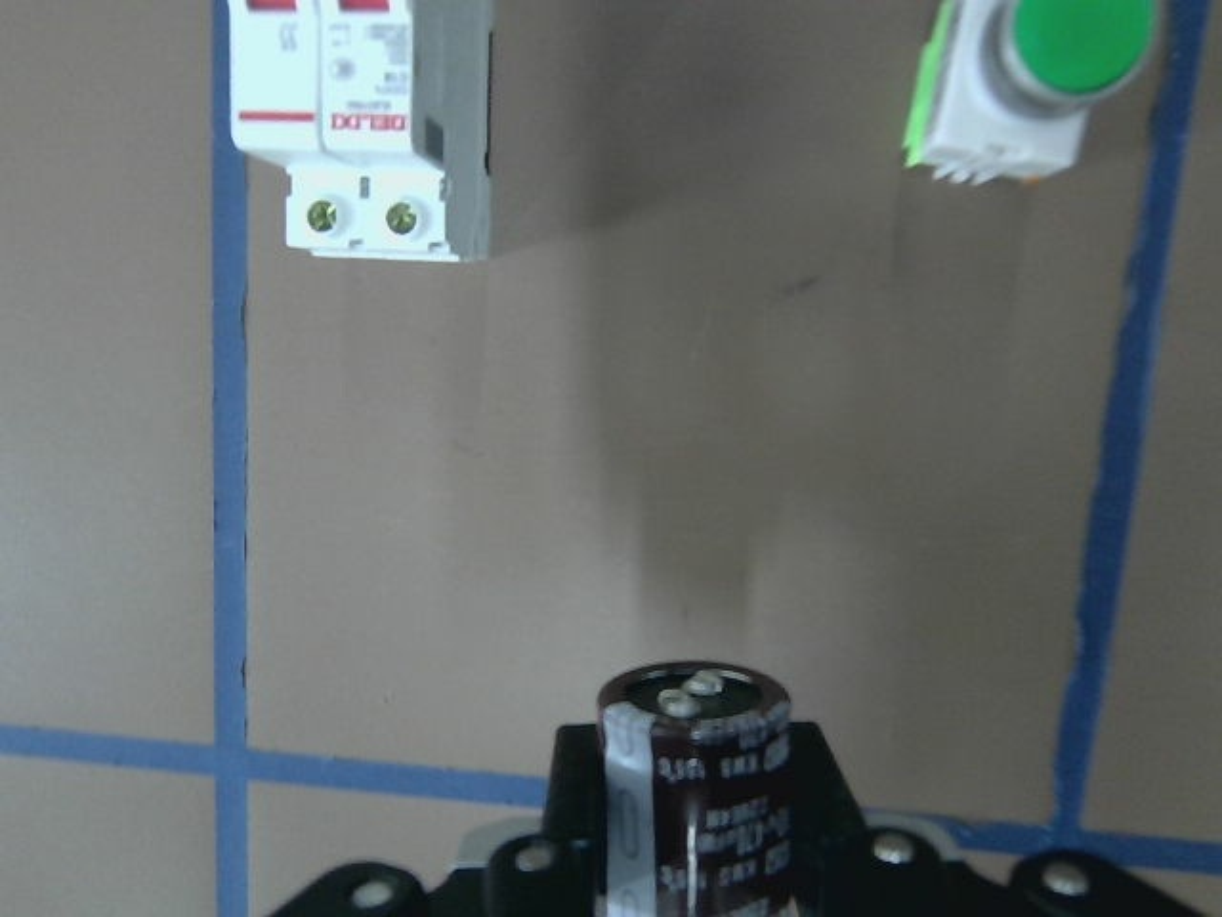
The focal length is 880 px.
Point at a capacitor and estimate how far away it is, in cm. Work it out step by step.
Position in the image: (694, 734)
Opposite edges: (608, 789), (791, 789)
Span in the image = 791 - 608 = 183 px
Actual span ≈ 2.8 cm
Depth = focal length * actual span / span in the image = 880 * 2.8 / 183 = 13.5 cm
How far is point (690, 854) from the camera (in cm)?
12.7
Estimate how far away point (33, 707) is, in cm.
26.0
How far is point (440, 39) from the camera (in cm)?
18.1
